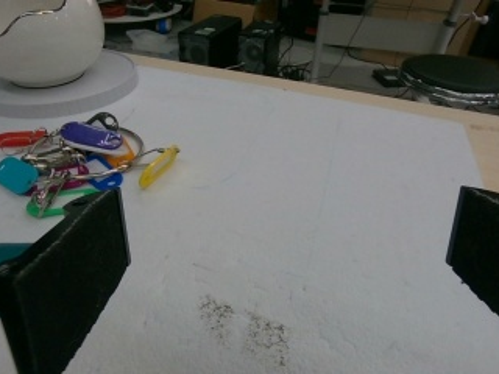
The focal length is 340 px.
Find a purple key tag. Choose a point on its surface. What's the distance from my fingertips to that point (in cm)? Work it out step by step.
Where the fingertips would meet: at (277, 206), depth ≈ 11.2 cm
Purple key tag: at (84, 136), depth ≈ 26.9 cm
Forward = object depth - fingertip depth = 26.9 - 11.2 = 15.7 cm
Right of the fingertips ≈ -14.1 cm
Down from the fingertips ≈ -4.6 cm
Total distance = √(forward² + right² + down²) = √(15.7² + (-14.1)² + (-4.6)²) = 21.6 cm
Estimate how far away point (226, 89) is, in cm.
39.2
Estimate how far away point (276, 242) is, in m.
0.22
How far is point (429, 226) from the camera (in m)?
0.23
